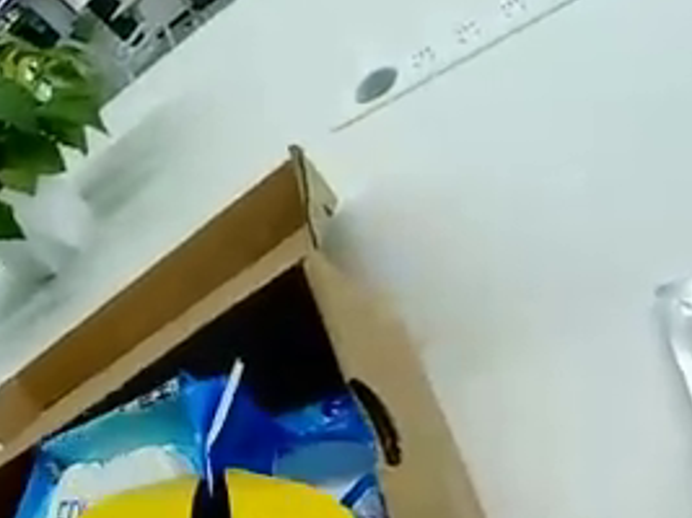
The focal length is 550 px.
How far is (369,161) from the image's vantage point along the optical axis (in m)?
0.372

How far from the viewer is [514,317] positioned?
9.31 inches

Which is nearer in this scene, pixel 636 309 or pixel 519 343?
pixel 636 309

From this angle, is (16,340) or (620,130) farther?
(16,340)

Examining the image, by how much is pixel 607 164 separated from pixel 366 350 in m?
0.167

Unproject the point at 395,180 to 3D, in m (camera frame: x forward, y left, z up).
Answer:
(0.342, -0.032, 0.049)

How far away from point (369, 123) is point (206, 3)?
4341mm

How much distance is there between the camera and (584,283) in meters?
0.224

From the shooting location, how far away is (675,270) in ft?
0.654

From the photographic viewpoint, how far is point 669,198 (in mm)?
218

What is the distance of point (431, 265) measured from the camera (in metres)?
0.284

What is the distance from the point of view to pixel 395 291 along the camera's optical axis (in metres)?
0.288

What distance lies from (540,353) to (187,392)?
0.149 metres

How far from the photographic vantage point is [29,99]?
501mm

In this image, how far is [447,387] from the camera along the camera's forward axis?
236mm

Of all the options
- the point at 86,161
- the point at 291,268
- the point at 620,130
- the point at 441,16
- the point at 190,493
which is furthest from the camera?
the point at 86,161

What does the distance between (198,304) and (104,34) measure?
5.133 metres

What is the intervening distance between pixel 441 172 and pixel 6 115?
0.448 metres

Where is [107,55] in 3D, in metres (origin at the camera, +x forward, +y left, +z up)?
(4.373, 2.099, 1.874)

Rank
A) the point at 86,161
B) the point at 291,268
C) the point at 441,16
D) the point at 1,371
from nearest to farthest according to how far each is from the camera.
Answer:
the point at 291,268 < the point at 441,16 < the point at 1,371 < the point at 86,161

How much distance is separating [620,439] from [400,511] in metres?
0.108

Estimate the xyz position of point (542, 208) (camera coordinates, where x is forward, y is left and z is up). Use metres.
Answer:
(0.261, -0.100, 0.024)
